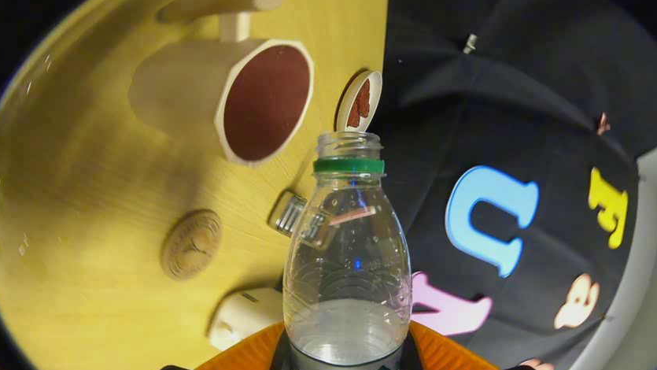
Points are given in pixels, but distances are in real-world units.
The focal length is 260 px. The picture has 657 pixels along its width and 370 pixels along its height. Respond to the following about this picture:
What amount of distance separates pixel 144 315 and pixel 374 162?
10.98 inches

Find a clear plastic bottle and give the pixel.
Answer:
[347,277]

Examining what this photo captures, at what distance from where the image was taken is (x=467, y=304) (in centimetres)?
57.9

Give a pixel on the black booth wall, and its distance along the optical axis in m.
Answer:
(510,80), 0.773 m

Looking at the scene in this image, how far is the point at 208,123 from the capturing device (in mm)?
106

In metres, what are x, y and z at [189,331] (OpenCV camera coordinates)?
(-0.202, 0.220, 0.264)

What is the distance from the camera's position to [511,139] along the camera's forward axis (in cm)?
73.6

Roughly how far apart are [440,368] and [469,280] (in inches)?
26.73

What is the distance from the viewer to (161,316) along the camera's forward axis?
0.211 meters

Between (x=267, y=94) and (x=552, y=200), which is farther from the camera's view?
(x=552, y=200)

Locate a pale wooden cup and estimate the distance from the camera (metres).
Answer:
(219, 95), 0.098 metres

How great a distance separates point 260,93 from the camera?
15.3cm

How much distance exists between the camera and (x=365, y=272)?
0.284 ft

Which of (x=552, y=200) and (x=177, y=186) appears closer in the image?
(x=177, y=186)

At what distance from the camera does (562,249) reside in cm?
58.6

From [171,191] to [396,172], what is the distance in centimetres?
63.1

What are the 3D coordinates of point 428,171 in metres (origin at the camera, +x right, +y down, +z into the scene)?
(0.294, -0.052, 0.726)

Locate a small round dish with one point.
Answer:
[359, 101]

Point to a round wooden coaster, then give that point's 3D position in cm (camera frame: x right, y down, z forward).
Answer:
(192, 245), at (-14.8, 6.9, 24.4)

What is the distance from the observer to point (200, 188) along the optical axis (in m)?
0.240

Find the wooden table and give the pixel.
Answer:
[76, 157]

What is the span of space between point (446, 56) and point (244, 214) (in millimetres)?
983

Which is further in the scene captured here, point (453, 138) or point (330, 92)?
point (453, 138)
